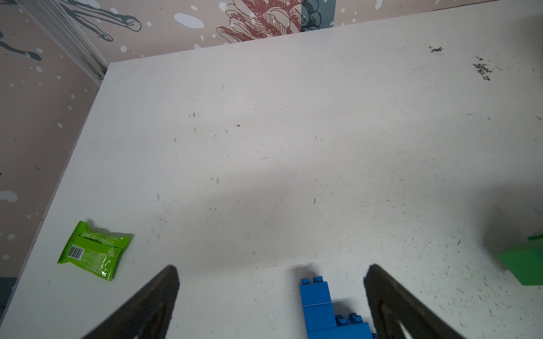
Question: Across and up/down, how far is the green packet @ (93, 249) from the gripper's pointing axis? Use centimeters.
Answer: 24 left; 13 down

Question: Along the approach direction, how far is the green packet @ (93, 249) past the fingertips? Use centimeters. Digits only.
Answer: 12

